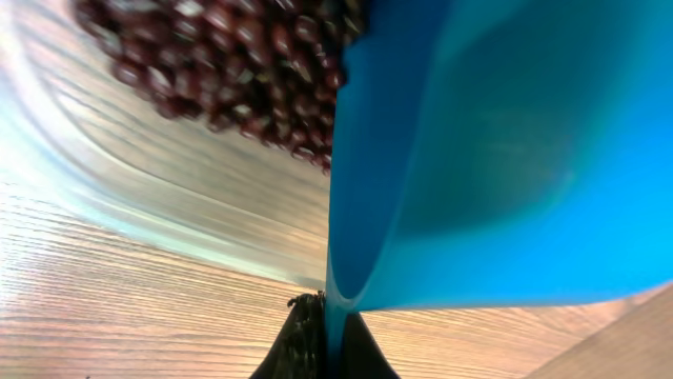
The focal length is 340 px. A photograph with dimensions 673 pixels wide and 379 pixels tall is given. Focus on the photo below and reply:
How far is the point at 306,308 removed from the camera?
0.265 ft

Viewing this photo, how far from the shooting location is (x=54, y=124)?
12.0 cm

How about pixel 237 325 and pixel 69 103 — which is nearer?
pixel 69 103

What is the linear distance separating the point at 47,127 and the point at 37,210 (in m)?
0.040

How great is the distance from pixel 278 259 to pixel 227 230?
0.121ft

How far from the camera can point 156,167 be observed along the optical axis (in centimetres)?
14.0

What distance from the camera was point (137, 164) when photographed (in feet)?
0.449

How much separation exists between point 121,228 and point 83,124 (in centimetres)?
5.2

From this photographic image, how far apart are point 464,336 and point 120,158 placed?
0.324m

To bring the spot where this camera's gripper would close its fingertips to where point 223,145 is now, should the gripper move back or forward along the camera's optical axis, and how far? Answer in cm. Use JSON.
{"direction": "forward", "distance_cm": 4.7}

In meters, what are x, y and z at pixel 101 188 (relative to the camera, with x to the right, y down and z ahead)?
(-0.096, 0.000, 0.140)

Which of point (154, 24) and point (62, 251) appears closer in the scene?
point (154, 24)

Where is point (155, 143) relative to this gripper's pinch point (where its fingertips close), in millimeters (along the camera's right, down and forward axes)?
(-70, -52, 39)

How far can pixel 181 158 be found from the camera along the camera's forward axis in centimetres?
14.0

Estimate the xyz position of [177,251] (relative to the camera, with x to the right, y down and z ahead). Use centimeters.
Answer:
(-7.8, 3.2, 17.0)

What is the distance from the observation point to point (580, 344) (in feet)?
1.409

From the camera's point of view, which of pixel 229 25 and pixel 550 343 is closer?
pixel 229 25

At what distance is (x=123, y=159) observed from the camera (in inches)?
5.29

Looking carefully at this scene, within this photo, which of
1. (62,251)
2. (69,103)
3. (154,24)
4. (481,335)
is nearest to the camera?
(154,24)

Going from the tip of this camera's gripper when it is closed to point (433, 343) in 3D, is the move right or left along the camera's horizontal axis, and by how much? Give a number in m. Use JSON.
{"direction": "right", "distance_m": 0.094}

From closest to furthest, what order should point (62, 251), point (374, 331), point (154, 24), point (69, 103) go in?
point (154, 24)
point (69, 103)
point (62, 251)
point (374, 331)

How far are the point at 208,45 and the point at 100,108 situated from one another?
69mm

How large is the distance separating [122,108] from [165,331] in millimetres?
146

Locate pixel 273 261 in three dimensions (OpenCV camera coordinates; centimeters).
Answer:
(-3.4, 4.2, 19.3)

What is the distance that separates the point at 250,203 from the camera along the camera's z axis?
6.44 inches

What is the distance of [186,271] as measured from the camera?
0.180 meters

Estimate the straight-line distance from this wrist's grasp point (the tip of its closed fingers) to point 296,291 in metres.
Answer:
0.126
